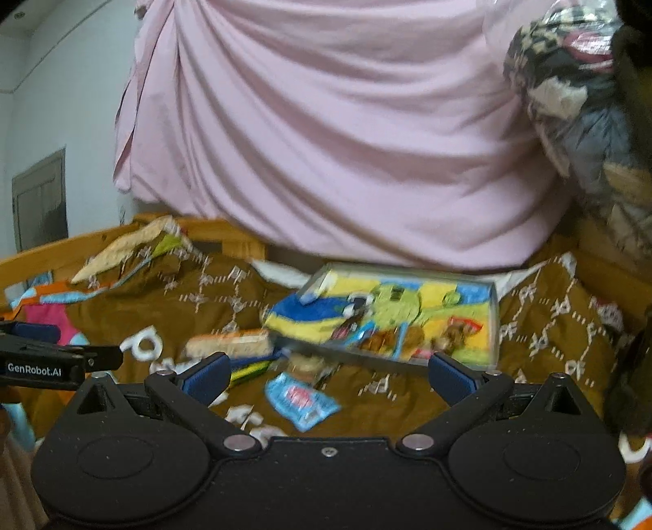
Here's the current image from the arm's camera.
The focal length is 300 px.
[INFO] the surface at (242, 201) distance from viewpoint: 67.7 centimeters.
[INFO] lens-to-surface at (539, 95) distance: 34.4 centimeters.
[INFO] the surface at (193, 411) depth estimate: 6.5 centimeters.
